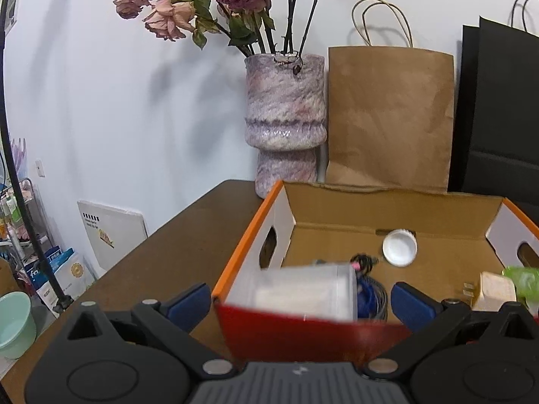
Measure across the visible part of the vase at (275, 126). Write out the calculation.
Actual span ≈ 12.3 cm
Edge pixels: (246, 126), (324, 126)
Apparent span = 324 - 246 = 78 px
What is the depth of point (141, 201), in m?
0.742
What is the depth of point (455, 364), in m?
0.055
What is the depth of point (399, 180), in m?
0.427
